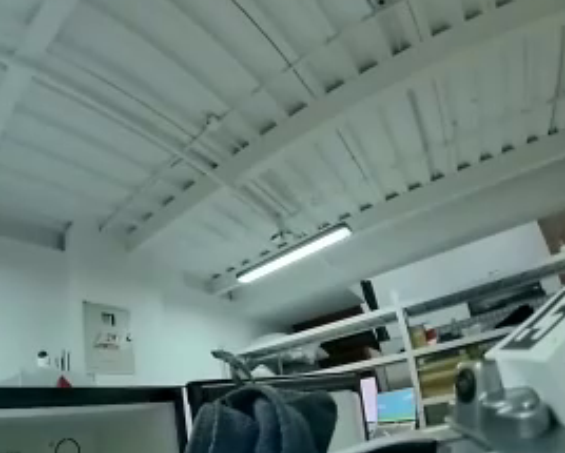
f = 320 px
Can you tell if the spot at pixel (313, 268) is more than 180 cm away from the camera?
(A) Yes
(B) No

A

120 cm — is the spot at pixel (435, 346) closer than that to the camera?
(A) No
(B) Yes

A

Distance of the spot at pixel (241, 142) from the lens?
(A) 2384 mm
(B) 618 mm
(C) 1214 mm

A

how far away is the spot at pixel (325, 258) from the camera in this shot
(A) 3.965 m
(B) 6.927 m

A

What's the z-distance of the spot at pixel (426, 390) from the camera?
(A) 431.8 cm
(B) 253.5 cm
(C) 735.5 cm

B

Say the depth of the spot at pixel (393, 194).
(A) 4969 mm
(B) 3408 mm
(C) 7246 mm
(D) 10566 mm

B

